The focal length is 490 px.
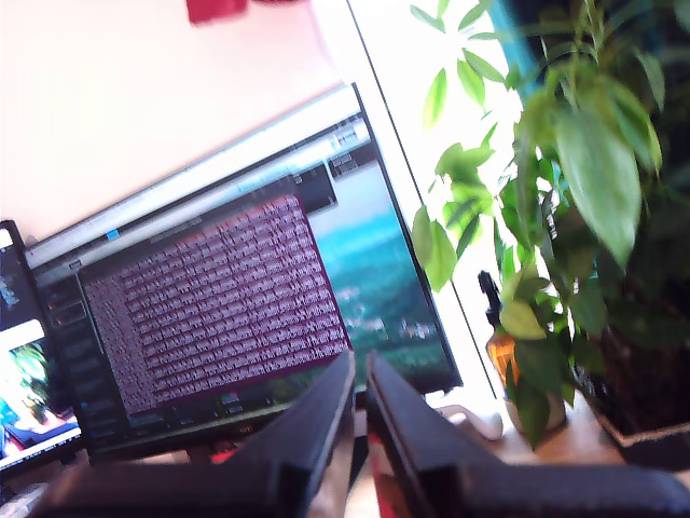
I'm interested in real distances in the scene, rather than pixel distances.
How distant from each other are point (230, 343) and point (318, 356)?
0.116 metres

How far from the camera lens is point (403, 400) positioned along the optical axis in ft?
0.327

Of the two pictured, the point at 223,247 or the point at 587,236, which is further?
the point at 223,247

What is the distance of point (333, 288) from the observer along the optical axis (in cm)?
52.4

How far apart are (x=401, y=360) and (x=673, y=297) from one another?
252mm

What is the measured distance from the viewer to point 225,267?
57.3cm

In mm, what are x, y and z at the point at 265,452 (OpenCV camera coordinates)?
(-14, 32, 81)

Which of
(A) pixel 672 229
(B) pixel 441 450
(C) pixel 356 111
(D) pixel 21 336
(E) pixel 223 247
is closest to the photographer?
(B) pixel 441 450

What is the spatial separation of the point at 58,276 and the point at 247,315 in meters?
0.308

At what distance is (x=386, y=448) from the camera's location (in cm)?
9.6

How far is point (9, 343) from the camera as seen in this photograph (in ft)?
2.432

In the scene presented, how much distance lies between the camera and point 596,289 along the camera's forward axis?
411 millimetres

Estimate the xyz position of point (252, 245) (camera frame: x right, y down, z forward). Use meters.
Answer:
(-0.112, -0.015, 0.557)

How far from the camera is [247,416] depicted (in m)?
0.584

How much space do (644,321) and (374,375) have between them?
0.402 meters

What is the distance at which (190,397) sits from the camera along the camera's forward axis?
61.4cm

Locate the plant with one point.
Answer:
[571, 194]

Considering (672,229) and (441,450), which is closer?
(441,450)
